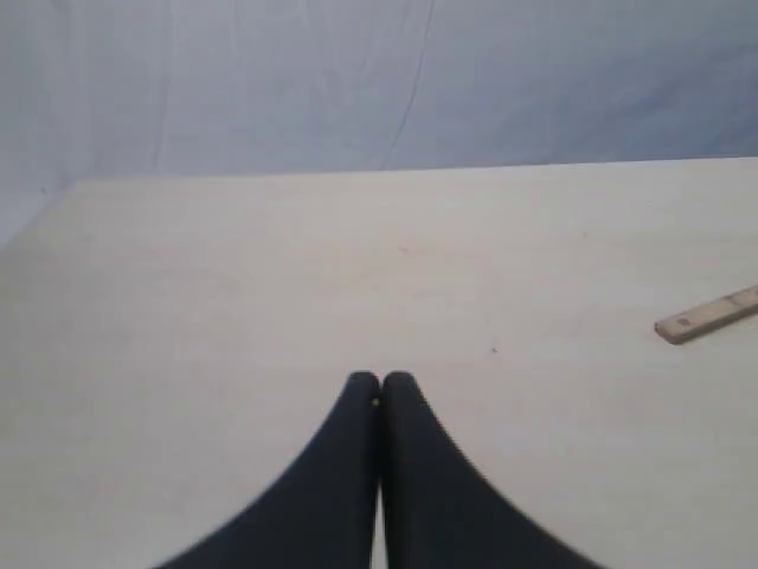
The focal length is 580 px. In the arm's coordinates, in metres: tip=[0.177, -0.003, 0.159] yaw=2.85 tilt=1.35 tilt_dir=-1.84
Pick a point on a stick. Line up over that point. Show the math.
Stick: pixel (708, 315)
Spot straight below the gripper: below the picture
Error right in the picture ≈ 0.222 m
Error up in the picture ≈ 0.246 m
Picture right, in the arm's axes = (cos(yaw), sin(yaw)) = (cos(2.85), sin(2.85)) = (-0.958, 0.287)
Picture up, in the arm's axes = (-sin(yaw), cos(yaw)) = (-0.287, -0.958)
Move = error right × picture right + error up × picture up = 0.222 × (-0.958, 0.287) + 0.246 × (-0.287, -0.958) = (-0.283, -0.172) m
Target = tip + move = (0.177, -0.003) + (-0.283, -0.172) = (-0.106, -0.175) m
Distance to move = √((-0.283)² + (-0.172)²) = 0.331 m
Already lined up (within 0.02 m)? 0.331 ≥ 0.02, so no
